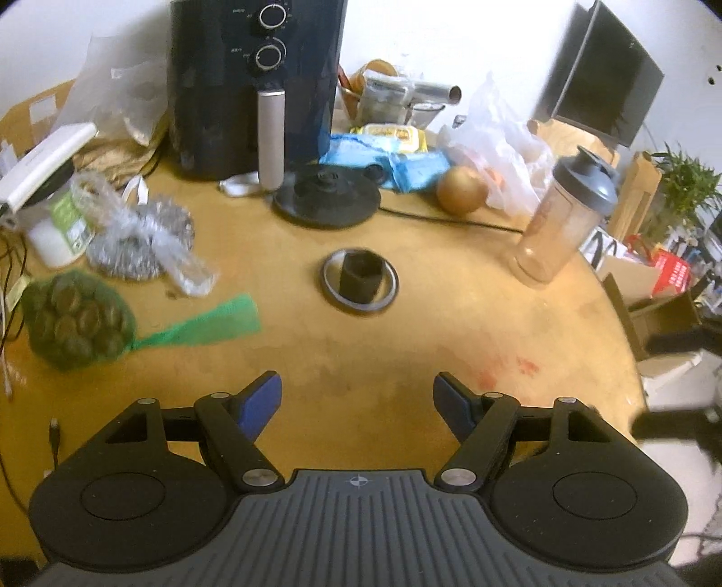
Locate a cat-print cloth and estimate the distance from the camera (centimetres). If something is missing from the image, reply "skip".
skip
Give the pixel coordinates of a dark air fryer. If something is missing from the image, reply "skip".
[257, 86]
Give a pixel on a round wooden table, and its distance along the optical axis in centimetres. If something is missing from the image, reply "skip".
[405, 342], 30.5 centimetres
